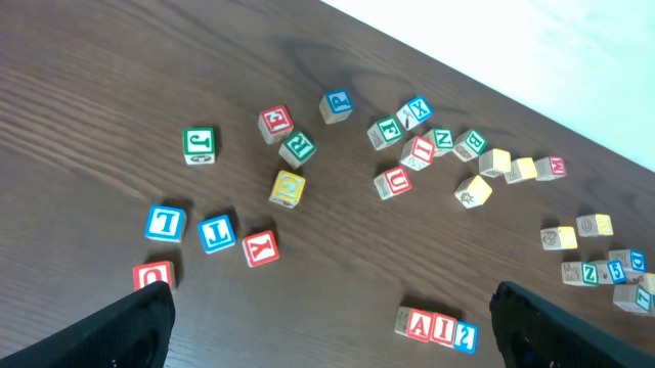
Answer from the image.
Robot self-check: advance 44 centimeters in gripper direction; still short of the cube at <290, 182>? no
What advance is still needed to bring the fingertips level with the red-lettered block at <260, 245>? Roughly is fine. Answer in a sentence. The red-lettered block at <260, 245> is 20 centimeters ahead.
So is the cube at <290, 182> left of the fingers, or right of them? Tell me briefly. The cube at <290, 182>? left.
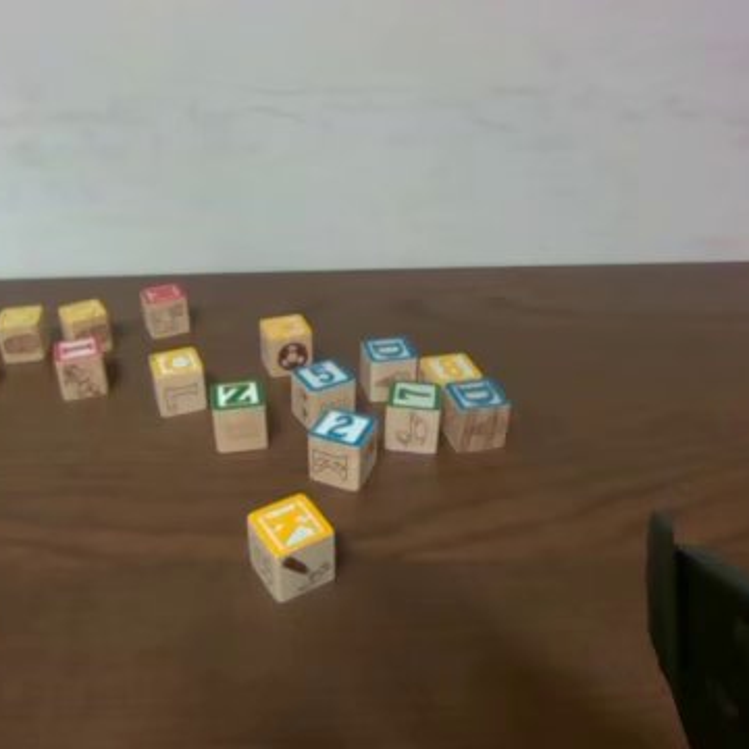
Robot self-check: advance 40 centimeters in gripper direction; still short of the cube at <234, 396>? no
What advance is still needed to bring the fingertips level with the block at <290, 531>? Roughly is fine. Answer in a sentence. The block at <290, 531> is 17 centimeters ahead.
So is the cube at <234, 396> left of the fingers, or right of them? Tell me briefly. The cube at <234, 396>? left.
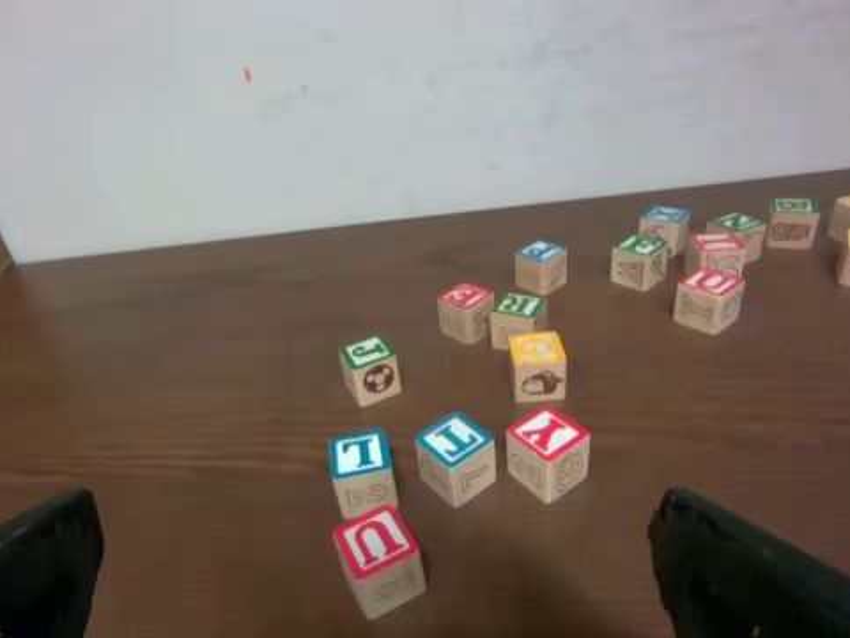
Robot self-check: advance 9.6 centimeters in gripper direction; still short of the block at <549, 440>? yes
What advance is still needed to bring the fingertips level with the cube at <455, 445>? Roughly is fine. Answer in a sentence. The cube at <455, 445> is 16 centimeters ahead.
So is the cube at <455, 445> left of the fingers, or right of them? Tell me briefly. The cube at <455, 445>? right.
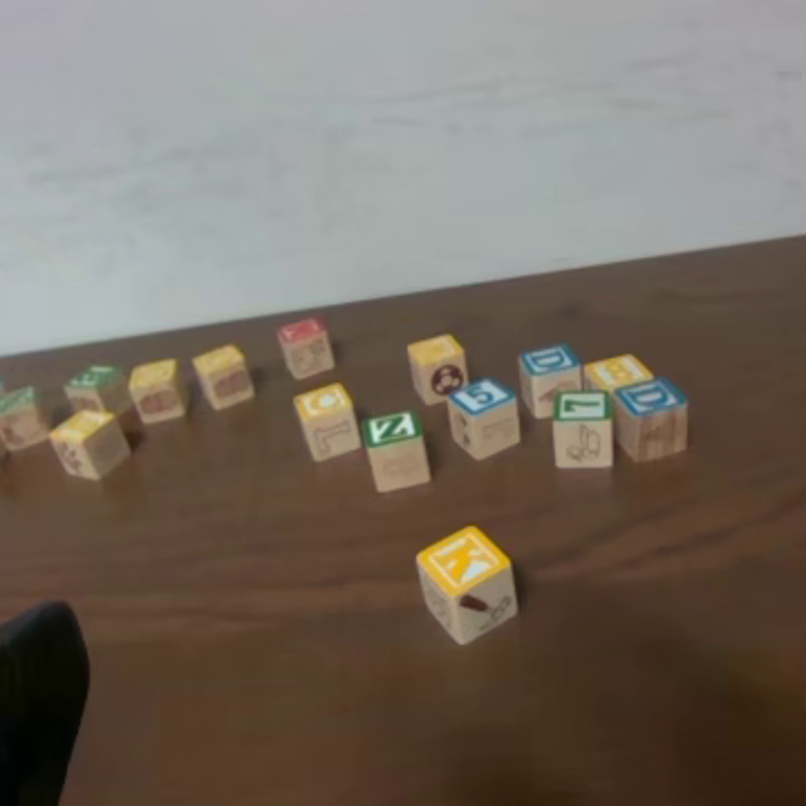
Robot self-check: advance 20 centimeters in gripper direction; still short of the cube at <480, 404>? yes
So is the cube at <480, 404> left of the fingers, or right of them? Tell me briefly. The cube at <480, 404>? right.
